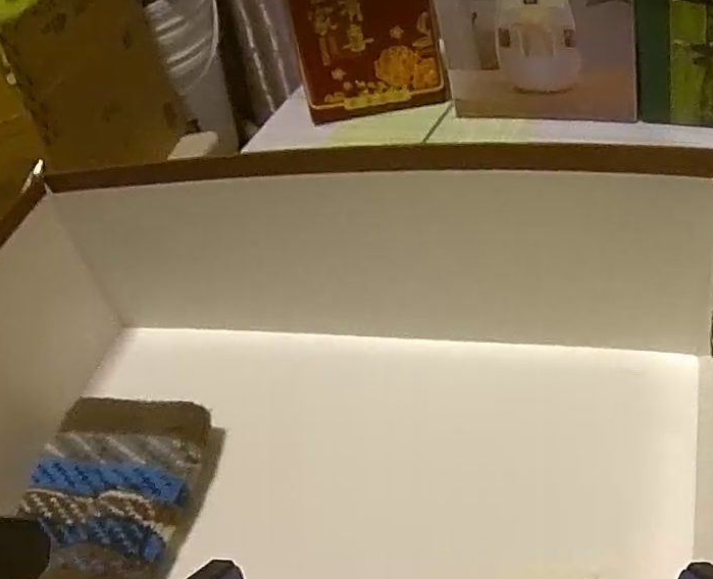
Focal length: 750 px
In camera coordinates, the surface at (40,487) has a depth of 34.4 cm.
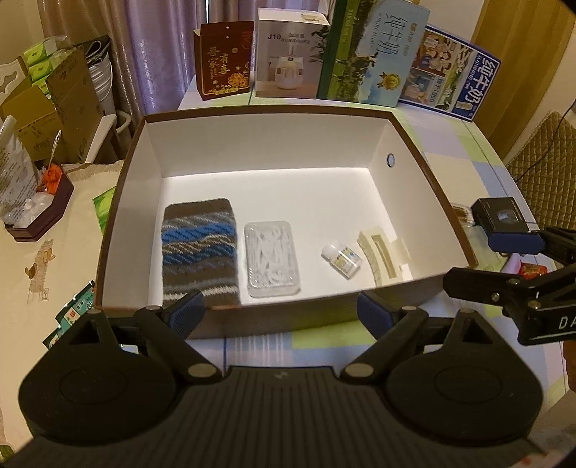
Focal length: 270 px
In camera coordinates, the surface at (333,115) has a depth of 32.7 cm.
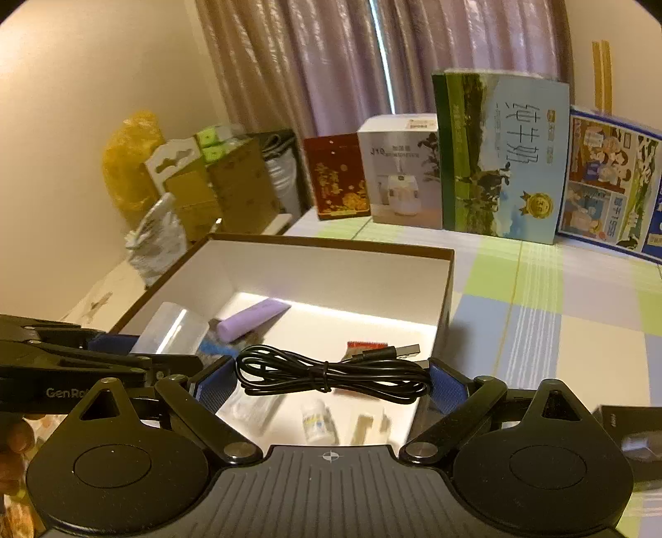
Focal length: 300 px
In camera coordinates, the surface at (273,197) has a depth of 141.3 cm.
